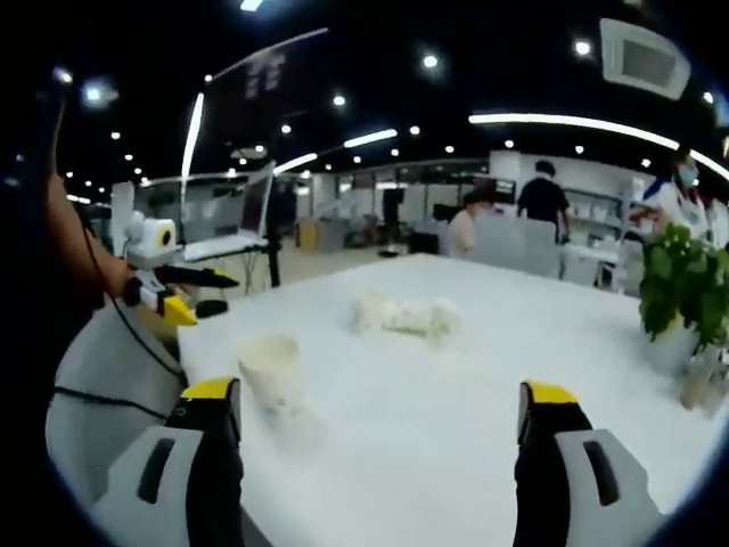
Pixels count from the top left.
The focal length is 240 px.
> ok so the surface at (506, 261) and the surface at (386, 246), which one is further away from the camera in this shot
The surface at (386, 246)
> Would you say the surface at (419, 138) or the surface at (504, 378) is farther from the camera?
The surface at (419, 138)
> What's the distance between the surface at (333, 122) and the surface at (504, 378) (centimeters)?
494 cm
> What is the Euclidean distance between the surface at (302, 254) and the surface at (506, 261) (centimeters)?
470 cm
